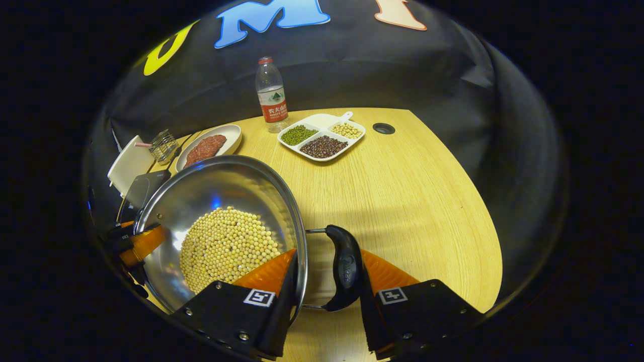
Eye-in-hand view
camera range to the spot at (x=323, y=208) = 22 centimeters.
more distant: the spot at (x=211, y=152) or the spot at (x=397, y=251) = The spot at (x=211, y=152).
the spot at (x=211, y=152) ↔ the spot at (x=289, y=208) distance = 33 centimeters.
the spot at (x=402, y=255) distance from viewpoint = 16 centimeters.
